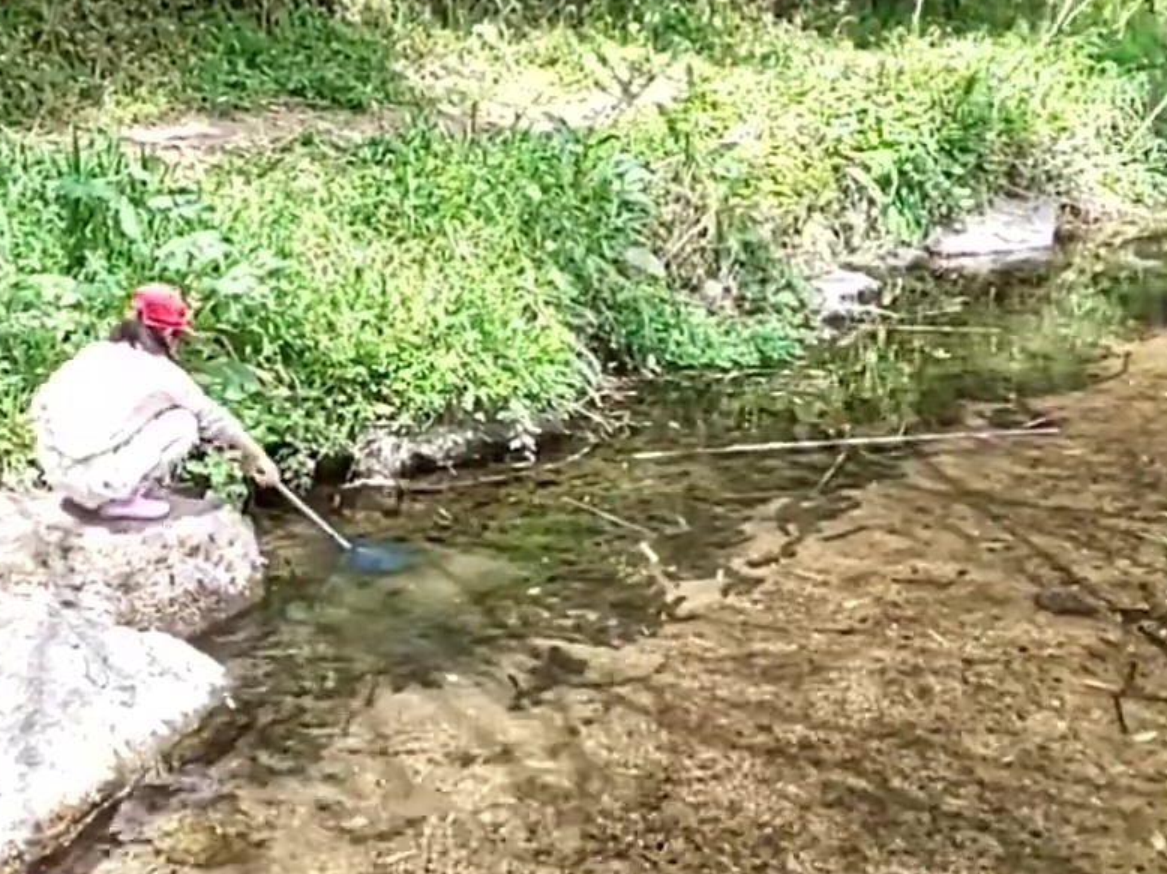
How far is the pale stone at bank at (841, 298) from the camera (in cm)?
778.5
